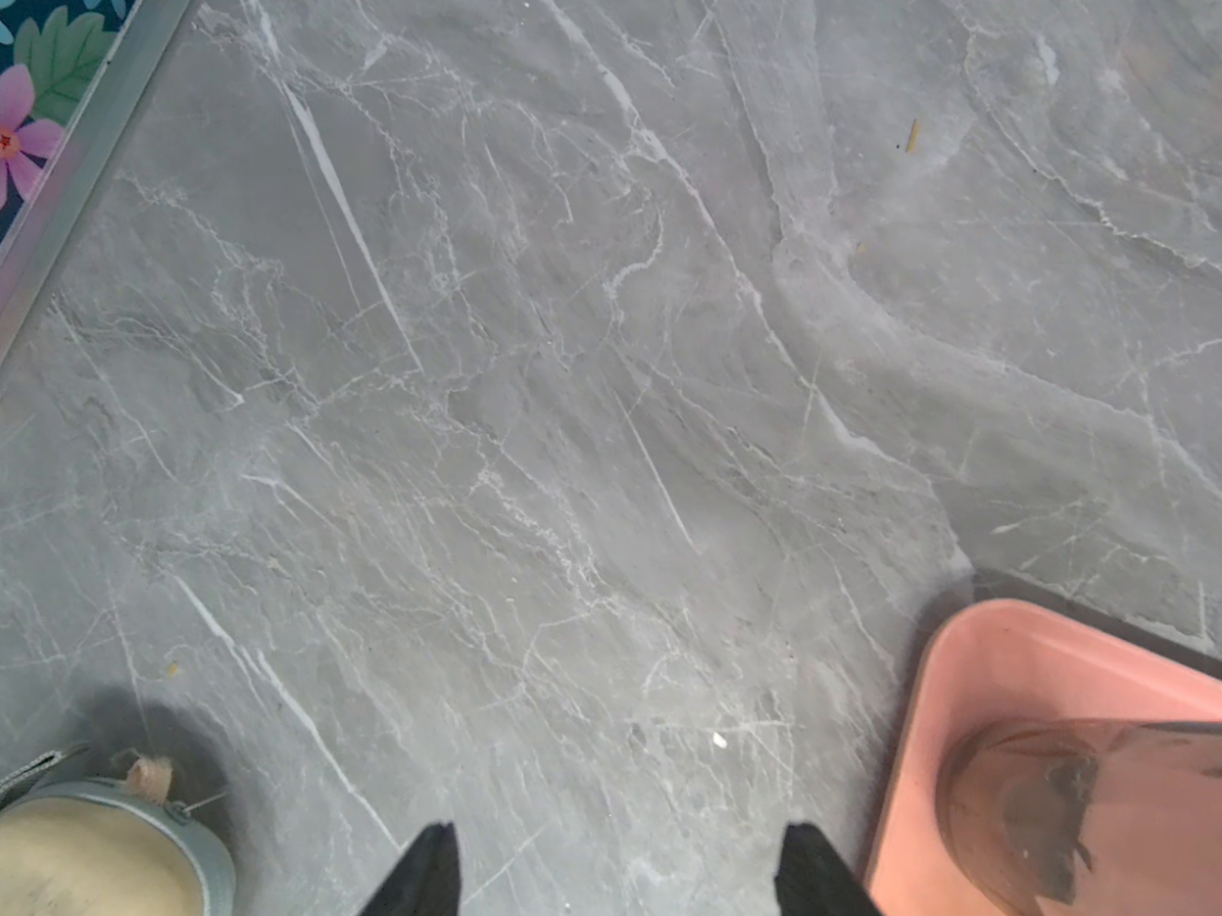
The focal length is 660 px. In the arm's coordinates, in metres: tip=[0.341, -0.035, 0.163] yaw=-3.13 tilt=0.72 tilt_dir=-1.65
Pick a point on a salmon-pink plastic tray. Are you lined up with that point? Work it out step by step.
Salmon-pink plastic tray: pixel (1011, 663)
Going straight down, the gripper lands at: (601, 742)
Error right in the picture ≈ 0.156 m
Error up in the picture ≈ 0.025 m
Picture right, in the arm's axes = (cos(yaw), sin(yaw)) = (cos(-3.13), sin(-3.13)) = (-1.000, -0.012)
Picture up, in the arm's axes = (-sin(yaw), cos(yaw)) = (0.012, -1.000)
Move = error right * picture right + error up * picture up = 0.156 * (-1.000, -0.012) + 0.025 * (0.012, -1.000) = (-0.156, -0.027) m
Goal = tip + move = (0.341, -0.035) + (-0.156, -0.027) = (0.185, -0.062) m
Length of the move = sqrt((-0.156)^2 + (-0.027)^2) = 0.158 m
Lined up (within 0.02 m)? 0.158 >= 0.02, so no
